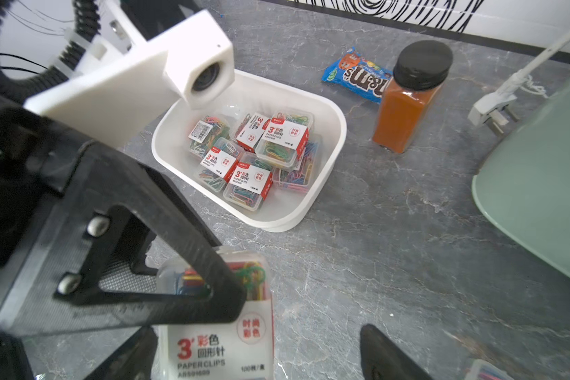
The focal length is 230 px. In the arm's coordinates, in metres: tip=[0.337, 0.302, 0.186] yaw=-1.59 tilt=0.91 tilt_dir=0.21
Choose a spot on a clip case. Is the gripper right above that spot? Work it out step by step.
Clip case: pixel (221, 353)
Where the gripper would land: (264, 331)
Gap right in the picture ~ -0.019 m
Gap up in the picture ~ -0.008 m
Picture right, in the arm's axes = (cos(yaw), sin(yaw)) = (cos(-1.59), sin(-1.59)) = (-0.019, -1.000)
Picture up, in the arm's axes = (-sin(yaw), cos(yaw)) = (1.000, -0.019)
Move = gap right * picture right + gap up * picture up = -0.019 * (-0.019, -1.000) + (-0.008) * (1.000, -0.019) = (-0.008, 0.019) m
Goal = tip + move = (0.337, 0.302) + (-0.008, 0.019) = (0.329, 0.321) m
Length of the move = sqrt((-0.008)**2 + 0.019**2) = 0.021 m
Lined up (within 0.02 m)? 0.021 >= 0.02, so no
